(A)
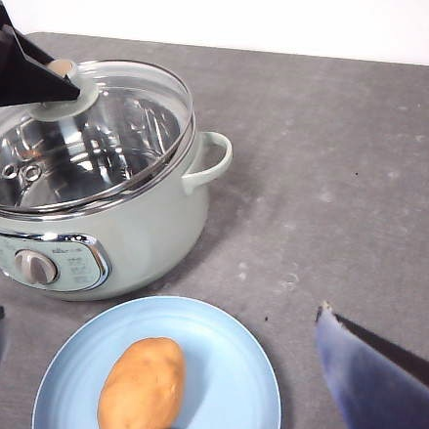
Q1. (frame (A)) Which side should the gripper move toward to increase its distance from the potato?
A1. right

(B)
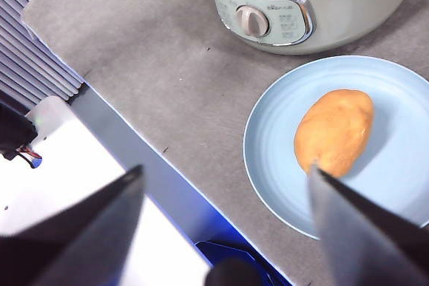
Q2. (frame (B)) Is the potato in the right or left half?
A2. right

